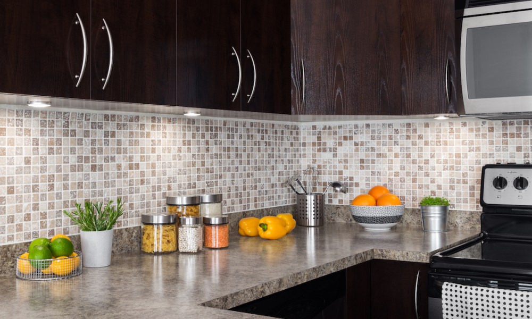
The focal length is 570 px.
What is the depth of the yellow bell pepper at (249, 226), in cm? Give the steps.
Opposite edges: (238, 226), (258, 226)
Real size ≈ 9.5 cm
Size in pixels = 258 − 238 = 20 px
Distance from the camera = focal length × real size / size in pixels = 570 × 9.5 / 20 = 270.8 cm
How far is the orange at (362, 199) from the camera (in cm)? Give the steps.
Opposite edges: (351, 201), (376, 201)
Real size ≈ 12.2 cm
Size in pixels = 376 − 351 = 25 px
Distance from the camera = focal length × real size / size in pixels = 570 × 12.2 / 25 = 278.2 cm
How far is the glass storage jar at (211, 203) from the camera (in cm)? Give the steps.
Opposite edges: (211, 193), (211, 216)
Real size ≈ 10.0 cm
Size in pixels = 216 − 193 = 23 px
Distance from the camera = focal length × real size / size in pixels = 570 × 10.0 / 23 = 247.8 cm
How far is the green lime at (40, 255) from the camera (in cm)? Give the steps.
Opposite edges: (40, 244), (40, 269)
Real size ≈ 7.7 cm
Size in pixels = 269 − 244 = 25 px
Distance from the camera = focal length × real size / size in pixels = 570 × 7.7 / 25 = 175.6 cm
